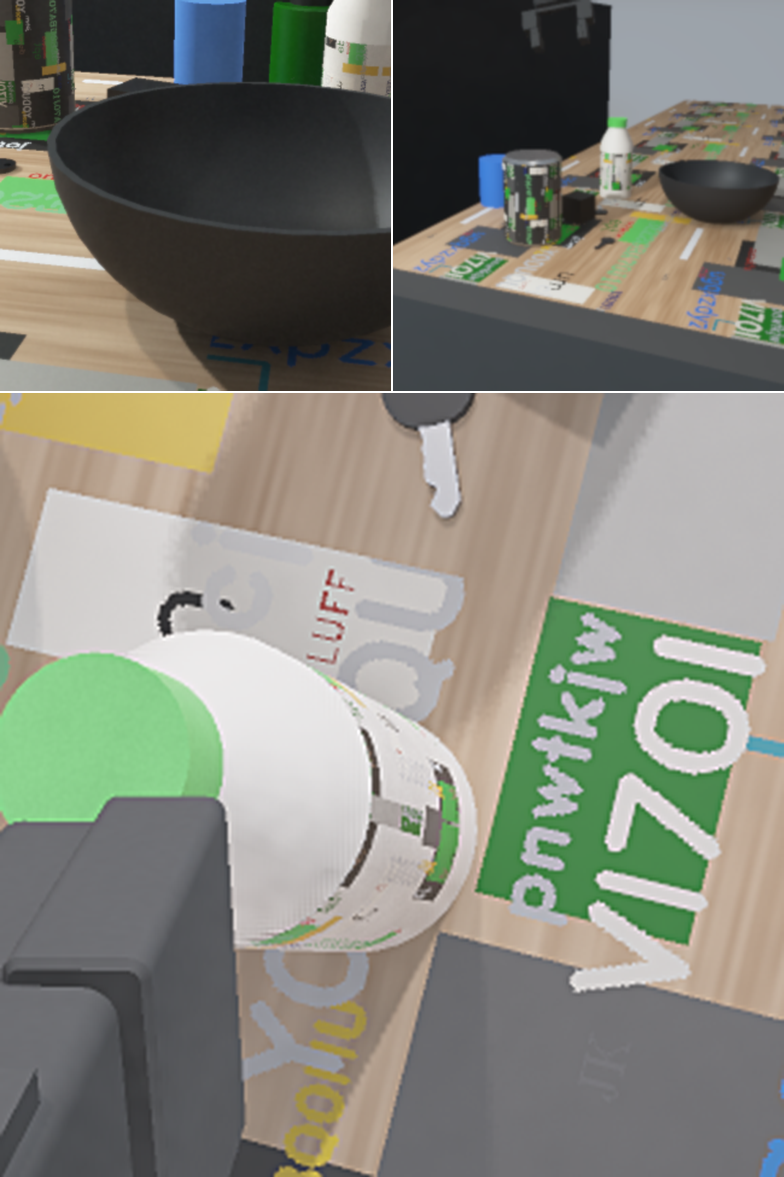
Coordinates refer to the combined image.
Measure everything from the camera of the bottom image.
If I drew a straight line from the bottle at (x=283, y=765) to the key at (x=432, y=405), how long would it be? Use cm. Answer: That's roughly 13.3 cm.
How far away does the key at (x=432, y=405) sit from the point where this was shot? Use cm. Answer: About 37.7 cm.
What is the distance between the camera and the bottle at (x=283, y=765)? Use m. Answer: Depth: 0.272 m.
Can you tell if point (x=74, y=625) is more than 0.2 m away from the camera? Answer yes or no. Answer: Yes
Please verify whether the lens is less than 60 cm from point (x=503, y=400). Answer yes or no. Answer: Yes
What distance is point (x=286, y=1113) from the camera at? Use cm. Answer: 37.2 cm or so.
